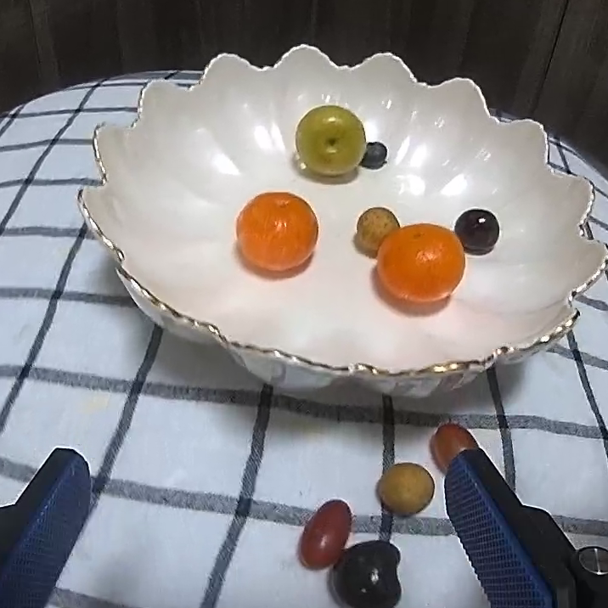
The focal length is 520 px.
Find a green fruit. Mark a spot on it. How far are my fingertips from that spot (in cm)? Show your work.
Where the fingertips would meet: pixel (265, 450), depth ≈ 13.1 cm
Green fruit: pixel (329, 142), depth ≈ 32.4 cm
Ahead = object depth - fingertip depth = 32.4 - 13.1 = 19.3 cm
Right of the fingertips ≈ 4.2 cm
Down from the fingertips ≈ -14.7 cm
Total distance = √(ahead² + right² + down²) = √(19.3² + 4.2² + (-14.7)²) = 24.6 cm
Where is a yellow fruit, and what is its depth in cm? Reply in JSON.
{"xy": [406, 487], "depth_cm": 19.9}
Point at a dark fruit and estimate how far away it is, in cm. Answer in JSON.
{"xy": [365, 577], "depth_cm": 17.1}
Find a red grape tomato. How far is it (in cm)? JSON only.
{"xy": [325, 532], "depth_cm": 18.9}
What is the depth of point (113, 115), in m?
0.407
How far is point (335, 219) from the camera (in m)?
0.322
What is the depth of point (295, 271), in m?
0.290
